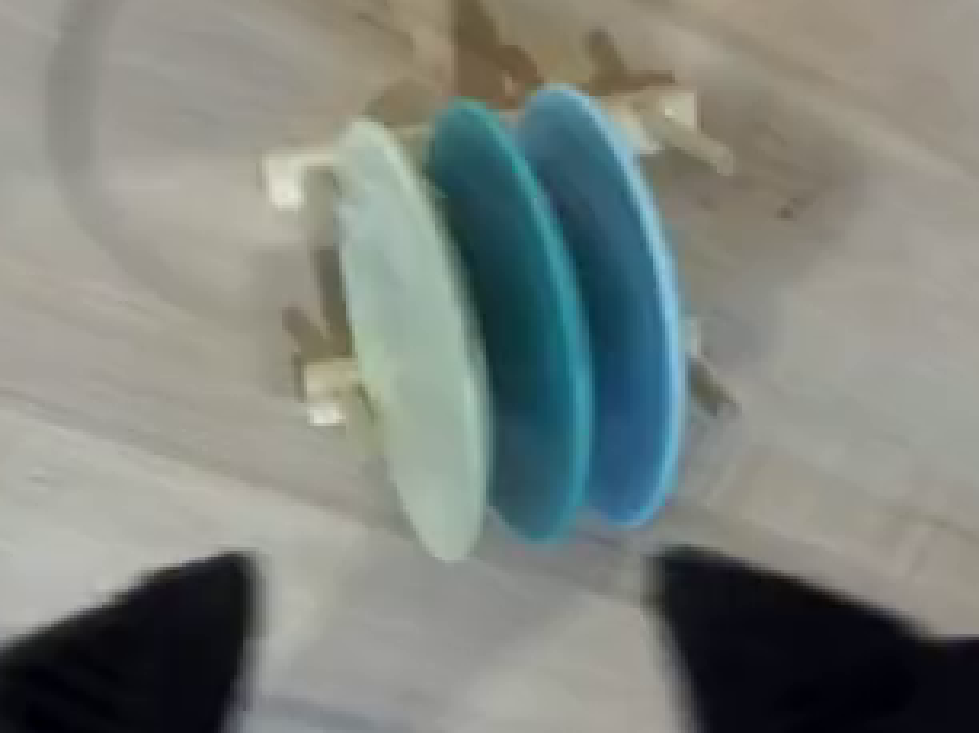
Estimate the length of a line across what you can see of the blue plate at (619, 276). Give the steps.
Actual size: about 10.3 cm
Edges: (573, 91), (655, 512)
Size in the image = sqrt((655 - 573)^2 + (512 - 91)^2) = 429 px
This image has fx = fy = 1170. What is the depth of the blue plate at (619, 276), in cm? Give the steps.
Distance from the camera = focal length * actual size / size in the image = 1170 * 10.3 / 429 = 28.1 cm
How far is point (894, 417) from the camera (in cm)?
41.7
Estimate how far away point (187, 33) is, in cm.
32.0
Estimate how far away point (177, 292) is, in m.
0.35
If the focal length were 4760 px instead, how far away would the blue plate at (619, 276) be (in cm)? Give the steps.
Distance from the camera = focal length * actual size / size in the image = 4760 * 10.3 / 429 = 114.3 cm
